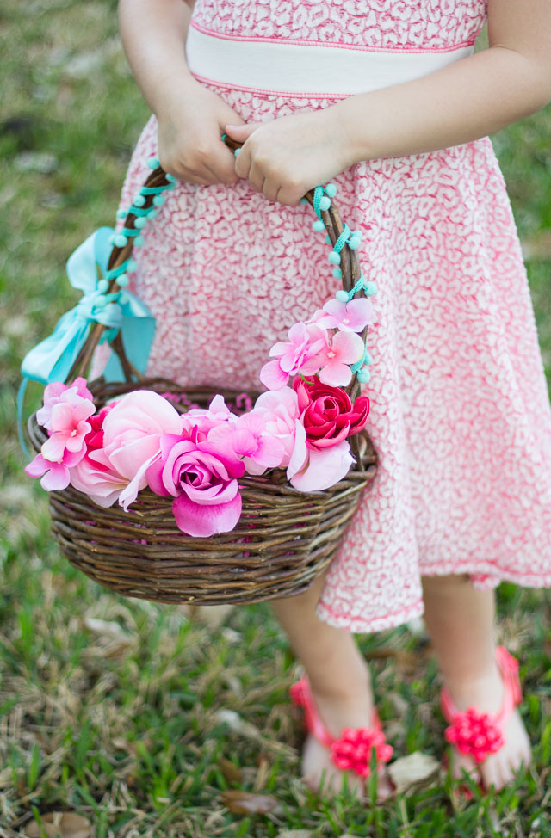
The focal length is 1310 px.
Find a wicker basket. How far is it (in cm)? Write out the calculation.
Position in the image: (227, 558)
Endpoints: (151, 600), (341, 221)
Apparent span = √((341 − 151)² + (600 − 221)²) = 424 px
Real span ≈ 30.5 cm
Depth = focal length × real span / apparent span = 1310 × 30.5 / 424 = 94.2 cm
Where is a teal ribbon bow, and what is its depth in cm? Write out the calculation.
Position in the image: (84, 317)
Endpoints: (22, 446), (112, 231)
Apparent span = √((112 − 22)² + (446 − 231)²) = 233 px
Real span ≈ 19.0 cm
Depth = focal length × real span / apparent span = 1310 × 19.0 / 233 = 106.8 cm
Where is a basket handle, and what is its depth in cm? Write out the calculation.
Position in the image: (125, 254)
Endpoints: (107, 292), (347, 243)
Apparent span = √((347 − 107)² + (292 − 243)²) = 245 px
Real span ≈ 19.3 cm
Depth = focal length × real span / apparent span = 1310 × 19.3 / 245 = 103.2 cm
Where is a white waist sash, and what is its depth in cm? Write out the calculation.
Position in the image: (307, 65)
Endpoints: (188, 60), (470, 52)
Apparent span = √((470 − 188)² + (60 − 52)²) = 282 px
Real span ≈ 21.1 cm
Depth = focal length × real span / apparent span = 1310 × 21.1 / 282 = 98.0 cm
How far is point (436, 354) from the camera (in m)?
1.052
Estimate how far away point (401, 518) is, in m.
1.036
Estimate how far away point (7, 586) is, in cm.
138.8
